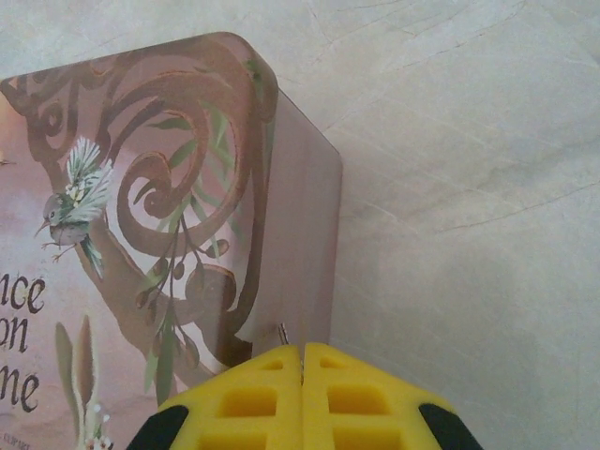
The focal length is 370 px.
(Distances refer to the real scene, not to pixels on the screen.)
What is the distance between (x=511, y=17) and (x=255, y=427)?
0.575 feet

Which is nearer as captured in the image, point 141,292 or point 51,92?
point 141,292

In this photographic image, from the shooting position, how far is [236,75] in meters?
0.095

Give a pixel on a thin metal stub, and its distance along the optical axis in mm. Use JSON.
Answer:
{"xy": [280, 331], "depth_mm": 109}

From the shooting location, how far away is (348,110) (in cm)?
17.2

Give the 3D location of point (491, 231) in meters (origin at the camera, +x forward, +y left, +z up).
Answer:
(0.141, -0.075, -0.002)

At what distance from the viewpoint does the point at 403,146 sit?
159 mm

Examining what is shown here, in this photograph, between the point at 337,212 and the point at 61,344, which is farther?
the point at 337,212

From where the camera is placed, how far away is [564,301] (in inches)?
5.05

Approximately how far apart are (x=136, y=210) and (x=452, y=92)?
133 millimetres

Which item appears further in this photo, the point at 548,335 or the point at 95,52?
the point at 95,52

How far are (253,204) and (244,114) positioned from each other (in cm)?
2.3

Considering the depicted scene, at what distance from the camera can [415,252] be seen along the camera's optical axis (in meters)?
0.151

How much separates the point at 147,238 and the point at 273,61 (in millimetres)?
135

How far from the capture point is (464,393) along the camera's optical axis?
0.137 metres

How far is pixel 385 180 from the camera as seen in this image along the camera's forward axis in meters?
0.160

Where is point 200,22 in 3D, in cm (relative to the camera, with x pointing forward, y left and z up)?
(21.9, 5.7, 12.2)

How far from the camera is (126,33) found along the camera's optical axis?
24.6 cm
